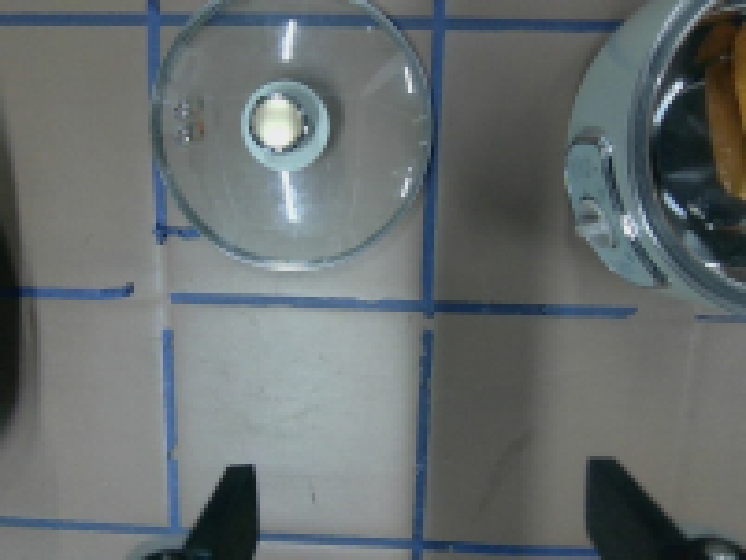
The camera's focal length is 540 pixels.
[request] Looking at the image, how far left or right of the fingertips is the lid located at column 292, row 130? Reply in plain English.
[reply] The sideways correction needed to align the end effector with the lid located at column 292, row 130 is 7.5 cm to the left.
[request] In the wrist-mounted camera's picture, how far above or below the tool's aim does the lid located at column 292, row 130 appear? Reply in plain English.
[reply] On the wrist cam picture, the lid located at column 292, row 130 is away from where the fingers aim, vertically, by 14.4 cm up.
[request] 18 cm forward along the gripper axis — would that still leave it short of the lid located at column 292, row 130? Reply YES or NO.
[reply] YES
